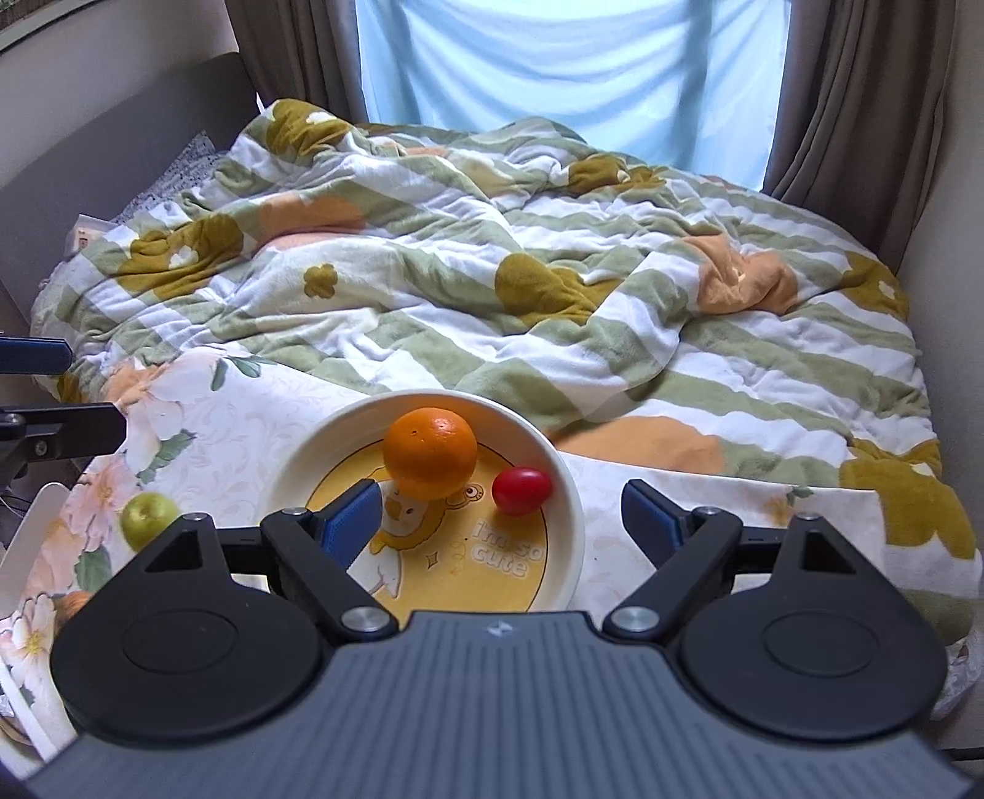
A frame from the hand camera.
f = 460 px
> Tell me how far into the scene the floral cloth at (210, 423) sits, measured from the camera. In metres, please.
0.341 m.
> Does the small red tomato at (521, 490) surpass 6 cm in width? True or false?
False.
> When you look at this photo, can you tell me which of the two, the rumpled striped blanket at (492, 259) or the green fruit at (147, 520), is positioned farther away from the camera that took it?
The rumpled striped blanket.
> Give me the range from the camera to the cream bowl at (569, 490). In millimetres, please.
256 mm.
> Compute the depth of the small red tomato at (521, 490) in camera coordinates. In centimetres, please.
26.4 cm.
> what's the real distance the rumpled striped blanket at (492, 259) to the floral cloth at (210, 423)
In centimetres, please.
47.8 cm.
